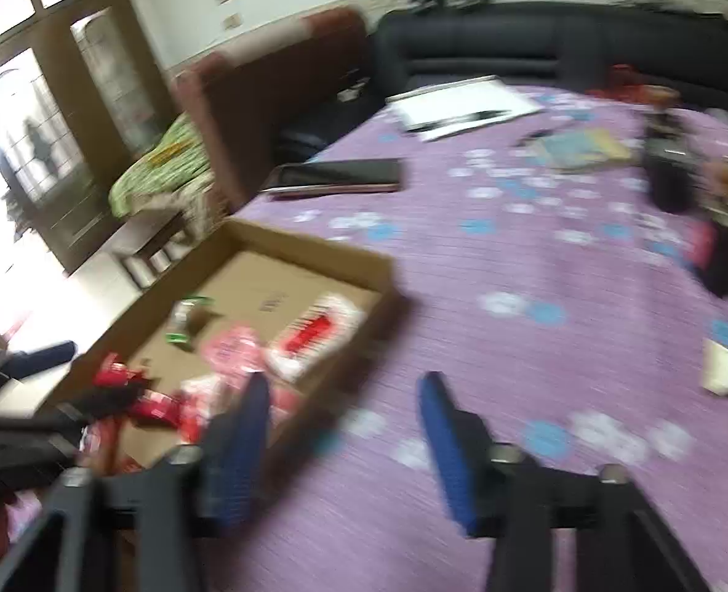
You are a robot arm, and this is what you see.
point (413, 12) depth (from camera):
4.1 feet
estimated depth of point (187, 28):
7.0 feet
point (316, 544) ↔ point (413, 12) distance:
5.6 feet
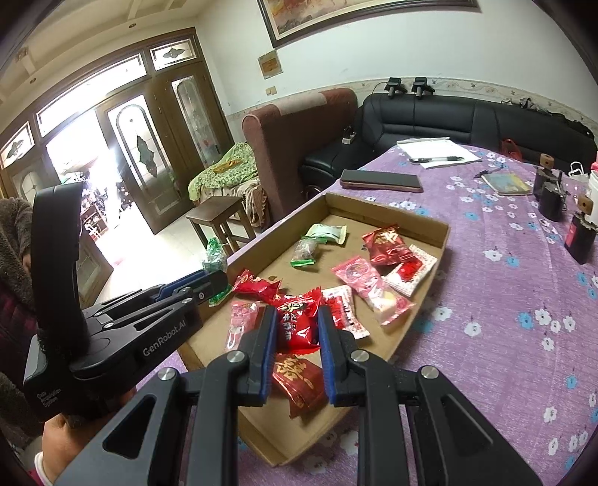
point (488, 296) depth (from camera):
0.6 feet
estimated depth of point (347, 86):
5.1 feet
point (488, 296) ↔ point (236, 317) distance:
0.9 feet
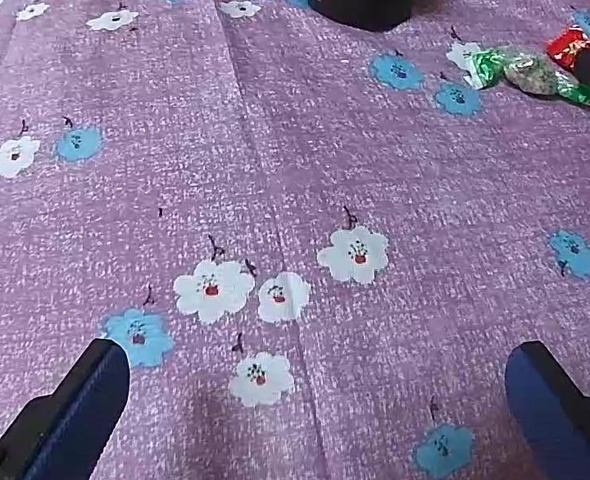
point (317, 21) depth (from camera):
0.8 feet
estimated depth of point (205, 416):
0.5 feet
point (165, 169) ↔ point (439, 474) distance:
0.5 feet
